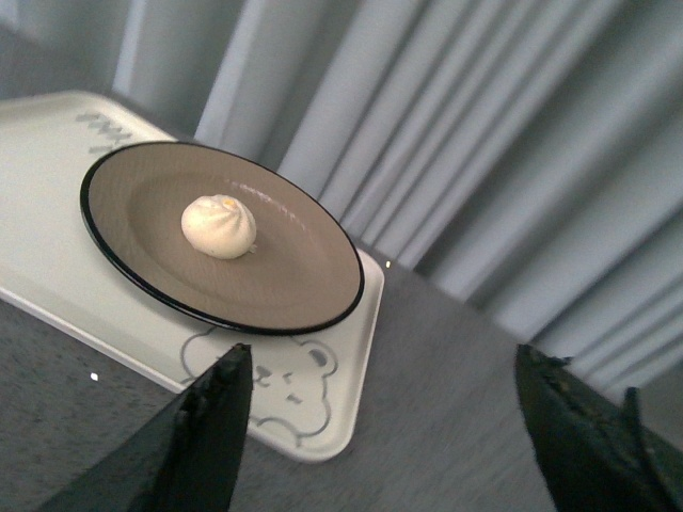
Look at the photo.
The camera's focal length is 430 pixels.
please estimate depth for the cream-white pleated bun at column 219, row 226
32.2 cm
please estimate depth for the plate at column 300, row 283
36.2 cm
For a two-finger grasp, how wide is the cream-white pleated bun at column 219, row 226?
5.6 cm
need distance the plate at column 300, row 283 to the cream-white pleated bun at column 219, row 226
8.3 cm
